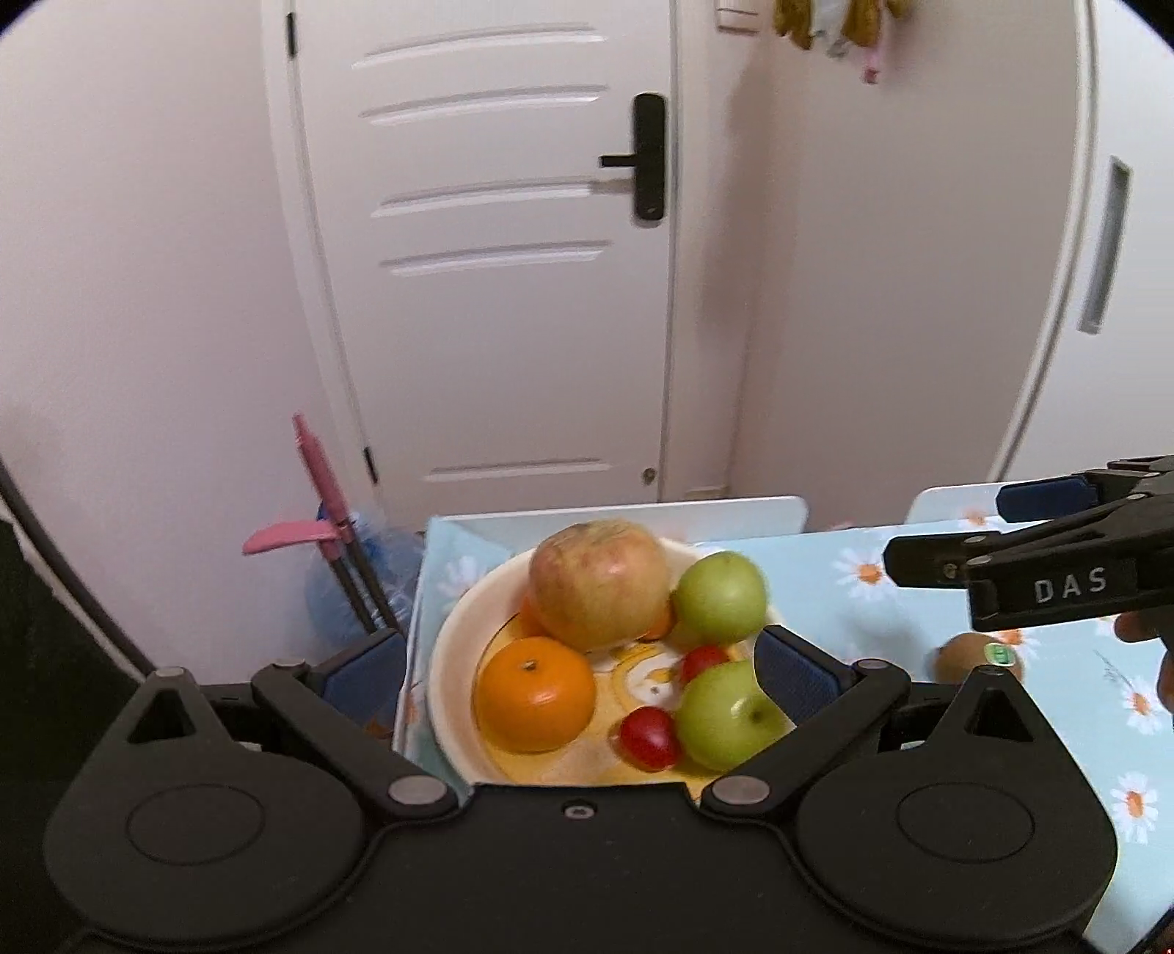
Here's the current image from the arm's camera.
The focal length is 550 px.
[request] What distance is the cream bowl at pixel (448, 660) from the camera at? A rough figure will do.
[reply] Approx. 289 mm.
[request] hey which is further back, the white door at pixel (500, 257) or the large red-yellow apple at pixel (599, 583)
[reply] The white door.
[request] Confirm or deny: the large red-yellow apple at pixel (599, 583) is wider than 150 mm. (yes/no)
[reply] No.
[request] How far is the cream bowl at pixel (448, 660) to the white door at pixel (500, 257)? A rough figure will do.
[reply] Approx. 986 mm.
